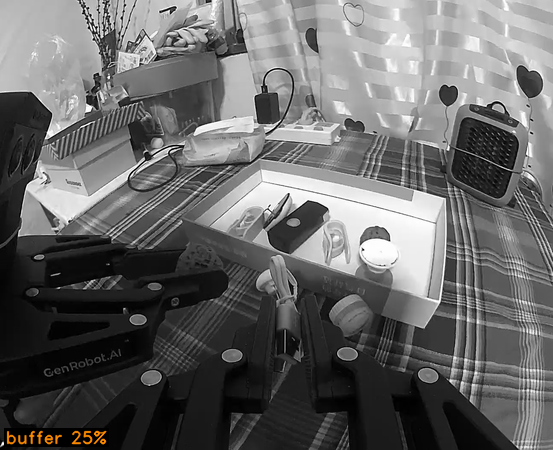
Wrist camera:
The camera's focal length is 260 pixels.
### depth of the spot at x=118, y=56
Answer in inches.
19.3 inches

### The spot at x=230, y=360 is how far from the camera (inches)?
2.8 inches

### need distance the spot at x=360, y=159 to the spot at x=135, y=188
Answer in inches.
15.5 inches

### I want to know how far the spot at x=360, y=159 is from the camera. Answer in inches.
16.6 inches

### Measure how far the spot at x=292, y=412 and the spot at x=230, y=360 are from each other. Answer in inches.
4.0 inches

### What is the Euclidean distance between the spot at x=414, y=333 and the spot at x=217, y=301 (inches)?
6.4 inches

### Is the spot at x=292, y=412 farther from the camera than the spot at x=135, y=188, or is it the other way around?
the spot at x=135, y=188

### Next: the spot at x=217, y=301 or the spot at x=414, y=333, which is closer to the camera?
the spot at x=414, y=333

